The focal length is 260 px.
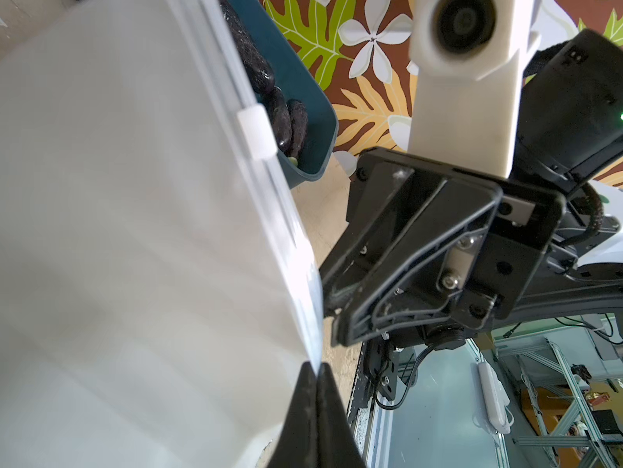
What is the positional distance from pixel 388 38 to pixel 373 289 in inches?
22.78

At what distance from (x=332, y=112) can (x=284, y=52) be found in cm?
12.0

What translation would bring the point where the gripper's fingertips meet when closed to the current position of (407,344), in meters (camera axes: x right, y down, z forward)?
(0.154, 0.119, 0.326)

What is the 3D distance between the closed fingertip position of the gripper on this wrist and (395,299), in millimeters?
44

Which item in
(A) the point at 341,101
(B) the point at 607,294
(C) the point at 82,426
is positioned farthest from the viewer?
(A) the point at 341,101

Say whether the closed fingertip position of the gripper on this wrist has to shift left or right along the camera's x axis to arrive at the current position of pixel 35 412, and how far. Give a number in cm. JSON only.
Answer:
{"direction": "left", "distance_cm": 15.5}

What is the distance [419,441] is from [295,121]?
513 mm

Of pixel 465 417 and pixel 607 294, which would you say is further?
pixel 465 417

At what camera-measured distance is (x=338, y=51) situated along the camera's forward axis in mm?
553

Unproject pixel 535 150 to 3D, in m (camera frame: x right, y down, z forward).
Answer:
(0.125, -0.043, 0.142)

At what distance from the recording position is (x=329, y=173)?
53.4 cm

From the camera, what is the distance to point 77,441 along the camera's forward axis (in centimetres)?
15.6

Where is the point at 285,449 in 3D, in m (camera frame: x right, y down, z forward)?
(-0.006, 0.047, 0.061)

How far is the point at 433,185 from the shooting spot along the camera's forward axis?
119mm

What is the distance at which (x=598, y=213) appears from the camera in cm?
17.9

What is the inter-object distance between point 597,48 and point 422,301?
13.2cm

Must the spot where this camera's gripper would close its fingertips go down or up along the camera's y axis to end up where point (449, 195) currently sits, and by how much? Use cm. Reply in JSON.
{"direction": "up", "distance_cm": 6.4}

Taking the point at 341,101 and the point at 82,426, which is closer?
the point at 82,426

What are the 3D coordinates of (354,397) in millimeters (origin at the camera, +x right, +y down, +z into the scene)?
(57, 200, 343)

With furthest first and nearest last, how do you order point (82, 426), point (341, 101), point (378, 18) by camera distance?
point (341, 101) > point (378, 18) > point (82, 426)

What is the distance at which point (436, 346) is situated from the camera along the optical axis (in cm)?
37.3

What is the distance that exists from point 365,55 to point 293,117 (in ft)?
0.81

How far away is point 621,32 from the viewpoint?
0.39 meters

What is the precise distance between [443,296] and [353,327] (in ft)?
0.19

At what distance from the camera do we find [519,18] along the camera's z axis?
84 millimetres

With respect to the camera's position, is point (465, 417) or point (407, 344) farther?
point (465, 417)

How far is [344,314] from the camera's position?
8.7 centimetres
